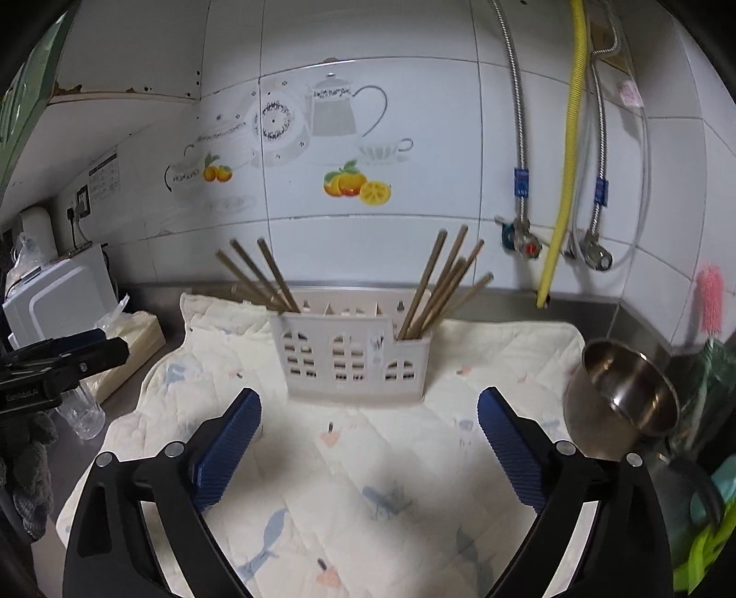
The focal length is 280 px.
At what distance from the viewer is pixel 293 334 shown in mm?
326

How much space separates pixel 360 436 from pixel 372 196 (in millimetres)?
328

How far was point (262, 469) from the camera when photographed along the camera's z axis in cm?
27.7

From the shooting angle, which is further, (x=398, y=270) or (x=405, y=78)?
(x=398, y=270)

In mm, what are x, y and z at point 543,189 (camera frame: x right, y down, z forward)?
(266, -186, 336)

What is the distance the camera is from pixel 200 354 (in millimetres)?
452

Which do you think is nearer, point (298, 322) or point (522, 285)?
point (298, 322)

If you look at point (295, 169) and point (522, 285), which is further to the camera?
point (522, 285)

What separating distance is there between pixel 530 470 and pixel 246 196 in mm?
488

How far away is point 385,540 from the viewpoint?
0.20m

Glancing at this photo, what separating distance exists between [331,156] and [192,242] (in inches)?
12.47

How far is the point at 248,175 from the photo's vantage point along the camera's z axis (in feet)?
1.29

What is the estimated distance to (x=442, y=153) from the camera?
0.34m

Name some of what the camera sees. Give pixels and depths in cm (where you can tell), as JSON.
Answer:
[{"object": "cloth", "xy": [368, 483], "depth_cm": 26.5}, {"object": "steel pot", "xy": [621, 396]}, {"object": "utensil holder", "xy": [352, 354], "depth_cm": 33.8}]

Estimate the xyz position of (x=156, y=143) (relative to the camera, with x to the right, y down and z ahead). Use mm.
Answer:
(-417, -335, 365)

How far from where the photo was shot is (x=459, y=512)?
0.22 m

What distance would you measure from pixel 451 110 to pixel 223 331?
1.751 ft

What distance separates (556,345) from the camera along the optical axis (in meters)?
0.40
